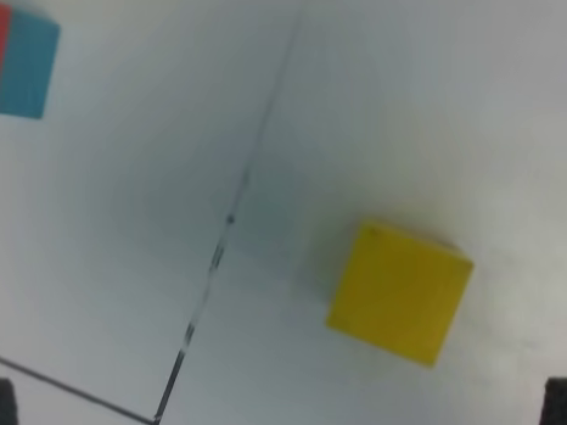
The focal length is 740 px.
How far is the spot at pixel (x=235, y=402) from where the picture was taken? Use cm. 31.5cm
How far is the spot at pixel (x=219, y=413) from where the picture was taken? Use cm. 31.7cm
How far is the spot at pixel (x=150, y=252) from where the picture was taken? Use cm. 31.4cm
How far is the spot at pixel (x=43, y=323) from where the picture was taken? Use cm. 32.5cm
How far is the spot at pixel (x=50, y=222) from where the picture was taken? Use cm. 32.0cm
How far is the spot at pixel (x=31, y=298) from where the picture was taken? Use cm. 32.5cm
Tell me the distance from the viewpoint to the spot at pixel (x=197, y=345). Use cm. 31.6cm
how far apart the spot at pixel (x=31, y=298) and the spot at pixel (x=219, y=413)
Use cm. 9.7cm
